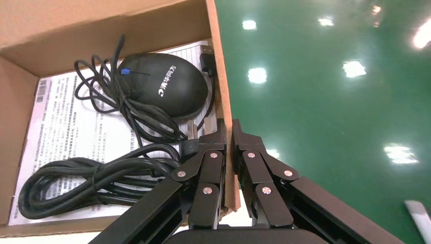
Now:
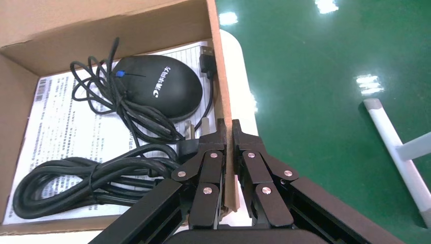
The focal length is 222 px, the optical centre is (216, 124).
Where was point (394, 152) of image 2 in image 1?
out of view
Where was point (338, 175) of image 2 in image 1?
out of view
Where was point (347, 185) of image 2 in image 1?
out of view
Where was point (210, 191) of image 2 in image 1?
on the gripper
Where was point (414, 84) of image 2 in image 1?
out of view
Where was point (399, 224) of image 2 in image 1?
out of view
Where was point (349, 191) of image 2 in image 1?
out of view
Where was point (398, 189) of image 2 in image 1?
out of view
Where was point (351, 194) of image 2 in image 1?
out of view
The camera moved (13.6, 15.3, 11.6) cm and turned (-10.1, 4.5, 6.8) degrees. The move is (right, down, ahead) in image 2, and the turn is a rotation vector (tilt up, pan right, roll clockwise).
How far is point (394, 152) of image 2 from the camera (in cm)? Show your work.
Same point in image 1: out of view, so can't triangulate
Estimated depth ≈ 76.5 cm
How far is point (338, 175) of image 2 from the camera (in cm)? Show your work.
Same point in image 1: out of view, so can't triangulate
Estimated depth ≈ 76.9 cm
